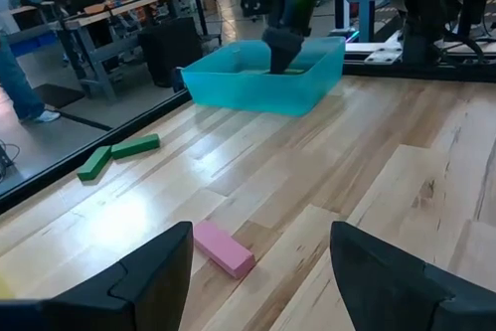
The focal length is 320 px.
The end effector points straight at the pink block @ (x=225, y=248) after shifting 2 centimetres to the left and 10 centimetres down.
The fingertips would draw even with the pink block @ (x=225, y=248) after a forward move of 16 centimetres.
